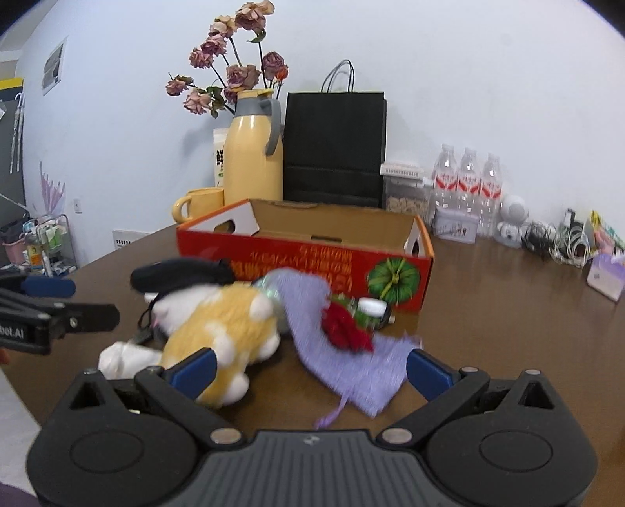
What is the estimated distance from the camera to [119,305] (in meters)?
0.311

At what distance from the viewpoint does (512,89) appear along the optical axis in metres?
0.557

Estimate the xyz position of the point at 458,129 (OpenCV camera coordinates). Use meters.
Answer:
(0.385, -0.338, 0.657)

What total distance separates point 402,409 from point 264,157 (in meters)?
0.553

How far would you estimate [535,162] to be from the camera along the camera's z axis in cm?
60.2

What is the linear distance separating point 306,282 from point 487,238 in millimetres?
628

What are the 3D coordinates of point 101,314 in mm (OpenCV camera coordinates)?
(-136, 36, 149)

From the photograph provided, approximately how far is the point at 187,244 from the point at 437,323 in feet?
1.089

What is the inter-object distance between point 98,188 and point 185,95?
0.728 metres

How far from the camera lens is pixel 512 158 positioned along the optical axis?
62.6 cm

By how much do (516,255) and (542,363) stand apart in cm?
43.0

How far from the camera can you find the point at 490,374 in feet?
0.722

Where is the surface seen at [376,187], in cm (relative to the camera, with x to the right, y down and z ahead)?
(15.0, -15.8, 66.9)

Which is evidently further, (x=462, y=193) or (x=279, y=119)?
(x=462, y=193)

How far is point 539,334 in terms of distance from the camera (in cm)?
27.4

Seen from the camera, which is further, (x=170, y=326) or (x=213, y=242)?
(x=213, y=242)

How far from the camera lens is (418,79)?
2.118 ft

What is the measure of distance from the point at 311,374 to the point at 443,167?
0.657 metres

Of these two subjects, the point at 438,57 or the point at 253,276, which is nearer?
the point at 253,276

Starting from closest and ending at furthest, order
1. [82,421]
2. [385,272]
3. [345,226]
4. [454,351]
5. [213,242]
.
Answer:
[82,421] < [454,351] < [385,272] < [213,242] < [345,226]

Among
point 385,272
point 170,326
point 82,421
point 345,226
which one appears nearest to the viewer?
point 82,421

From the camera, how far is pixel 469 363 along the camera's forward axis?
0.237 m

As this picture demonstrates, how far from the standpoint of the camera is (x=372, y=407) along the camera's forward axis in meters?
0.186
